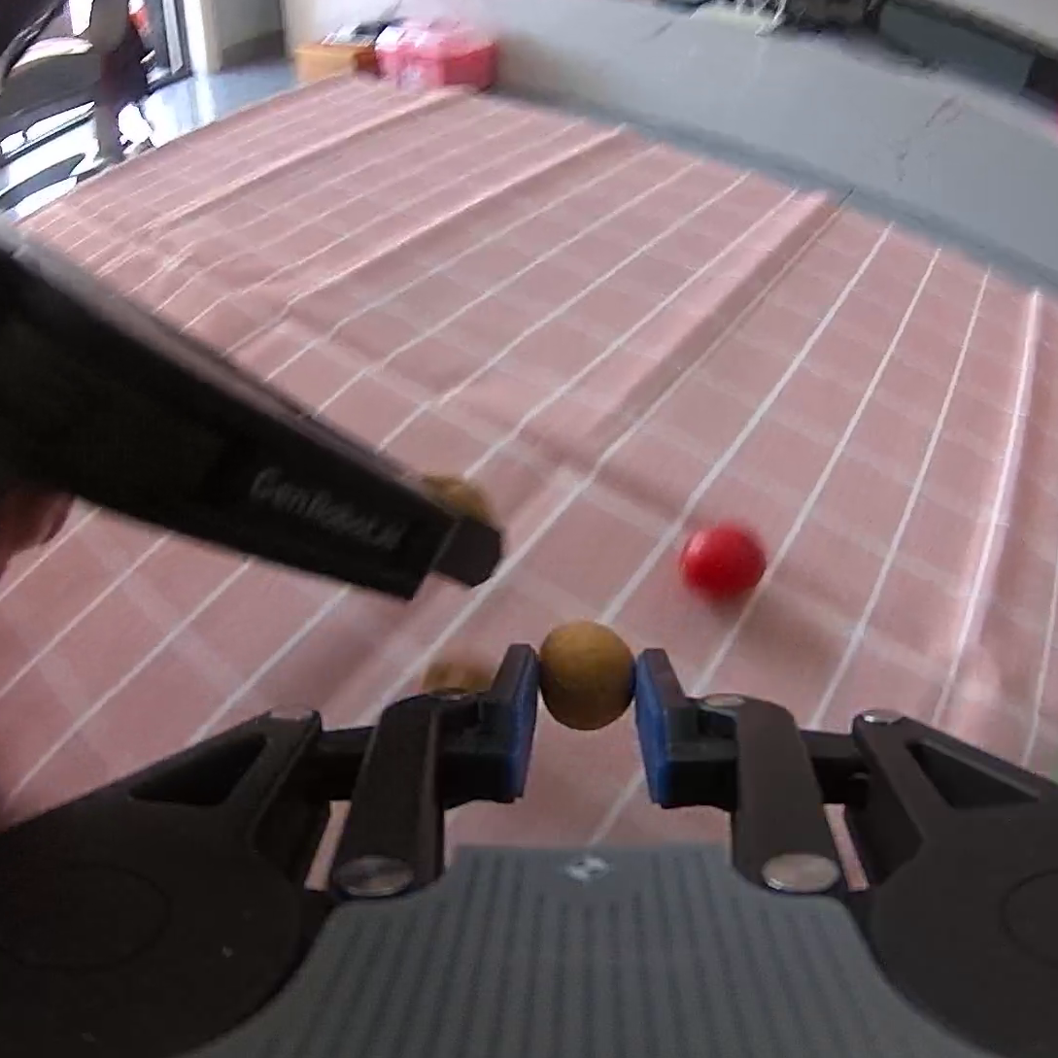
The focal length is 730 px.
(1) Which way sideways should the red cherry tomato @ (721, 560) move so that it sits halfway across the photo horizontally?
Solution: left
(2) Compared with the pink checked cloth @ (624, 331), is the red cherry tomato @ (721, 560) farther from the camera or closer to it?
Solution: closer
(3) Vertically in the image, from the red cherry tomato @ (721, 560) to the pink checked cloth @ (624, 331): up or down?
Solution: up
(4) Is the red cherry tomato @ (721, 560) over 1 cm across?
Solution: Yes
